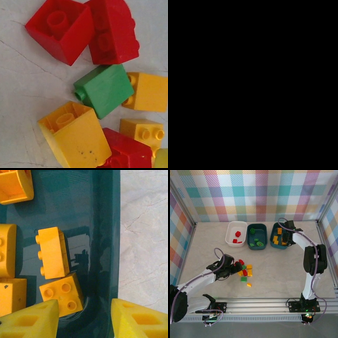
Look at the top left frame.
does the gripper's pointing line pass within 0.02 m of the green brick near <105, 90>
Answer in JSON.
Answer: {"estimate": false}
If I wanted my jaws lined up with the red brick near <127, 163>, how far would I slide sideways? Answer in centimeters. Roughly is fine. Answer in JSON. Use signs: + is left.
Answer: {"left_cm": -4}
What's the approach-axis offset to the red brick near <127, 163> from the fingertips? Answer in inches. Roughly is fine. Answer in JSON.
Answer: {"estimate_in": 1}
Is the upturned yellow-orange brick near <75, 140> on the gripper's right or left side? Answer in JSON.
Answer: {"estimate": "right"}
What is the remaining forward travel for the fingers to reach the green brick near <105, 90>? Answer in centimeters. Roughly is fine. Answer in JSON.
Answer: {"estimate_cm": 7}
